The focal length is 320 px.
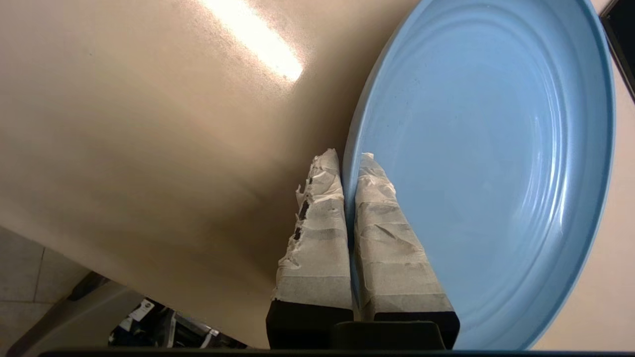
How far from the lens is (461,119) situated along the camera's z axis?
170 mm

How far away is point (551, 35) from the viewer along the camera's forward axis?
0.170 meters

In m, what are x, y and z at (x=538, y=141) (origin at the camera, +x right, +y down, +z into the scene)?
(0.134, -0.025, 0.195)

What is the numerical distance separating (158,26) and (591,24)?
0.204m

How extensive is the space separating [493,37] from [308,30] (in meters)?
0.097

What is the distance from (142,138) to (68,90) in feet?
0.093

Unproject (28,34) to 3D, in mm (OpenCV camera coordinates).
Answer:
(-98, -50, 108)

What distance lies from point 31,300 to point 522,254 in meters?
1.219

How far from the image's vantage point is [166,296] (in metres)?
0.145

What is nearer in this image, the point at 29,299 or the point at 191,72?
the point at 191,72

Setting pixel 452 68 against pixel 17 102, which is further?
pixel 452 68

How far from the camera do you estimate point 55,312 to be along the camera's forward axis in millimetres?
755

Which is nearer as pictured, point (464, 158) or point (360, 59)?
point (360, 59)

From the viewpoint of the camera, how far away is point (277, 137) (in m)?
0.144

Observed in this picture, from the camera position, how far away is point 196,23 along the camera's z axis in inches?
4.82

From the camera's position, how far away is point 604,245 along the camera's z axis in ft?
0.815

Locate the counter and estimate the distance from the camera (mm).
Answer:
(149, 124), 126 mm

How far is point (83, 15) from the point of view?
0.364ft
